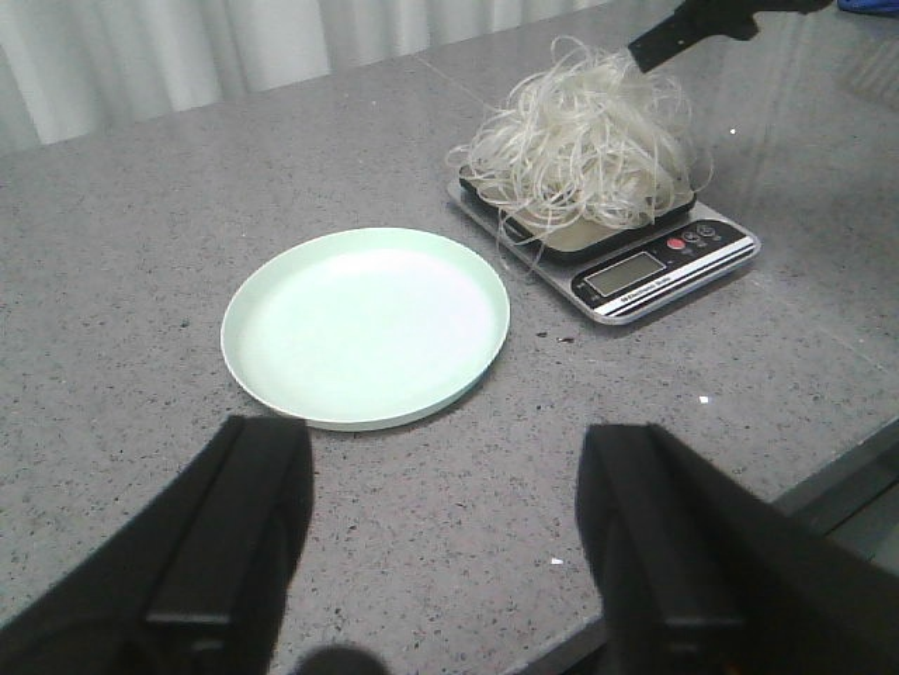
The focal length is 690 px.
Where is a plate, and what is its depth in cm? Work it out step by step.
Location: (363, 329)
Edges: (221, 329), (507, 329)
Size in pixels = 507 - 221 = 286 px
Actual size ~ 17.8 cm
Distance from the camera = focal length * actual size / size in pixels = 690 * 17.8 / 286 = 42.9 cm
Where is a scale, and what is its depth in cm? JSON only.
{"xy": [615, 274], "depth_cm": 45.8}
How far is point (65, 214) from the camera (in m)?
0.583
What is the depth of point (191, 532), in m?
0.084
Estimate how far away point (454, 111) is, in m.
0.701
